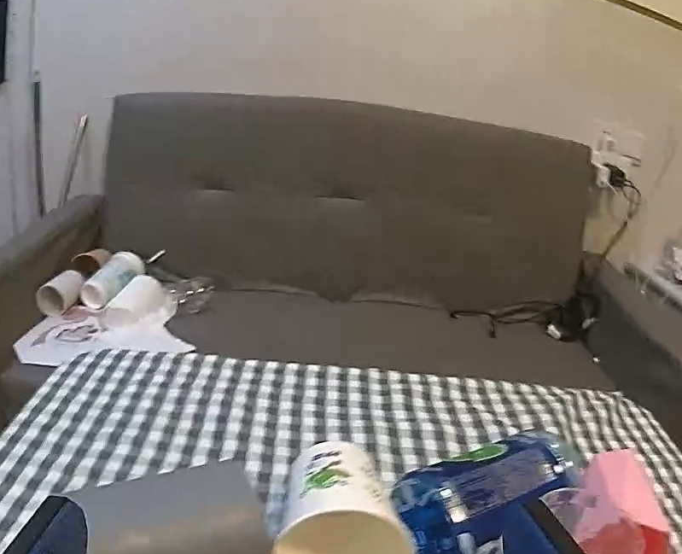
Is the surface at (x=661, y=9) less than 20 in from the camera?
nope
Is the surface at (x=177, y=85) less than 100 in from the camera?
yep
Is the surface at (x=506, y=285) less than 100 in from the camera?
yep
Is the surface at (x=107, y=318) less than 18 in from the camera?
nope
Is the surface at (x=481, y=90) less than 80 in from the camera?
yep
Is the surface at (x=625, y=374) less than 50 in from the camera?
yep
